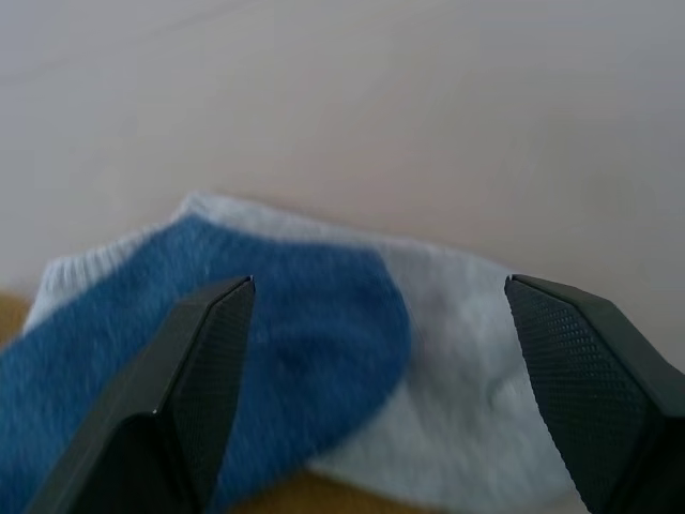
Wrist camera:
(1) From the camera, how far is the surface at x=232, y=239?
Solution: ~13.7 centimetres.
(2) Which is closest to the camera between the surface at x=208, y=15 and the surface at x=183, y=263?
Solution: The surface at x=183, y=263.
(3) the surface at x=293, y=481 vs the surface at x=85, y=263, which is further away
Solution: The surface at x=85, y=263.
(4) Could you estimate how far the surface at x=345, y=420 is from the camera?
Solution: ~11.2 centimetres.
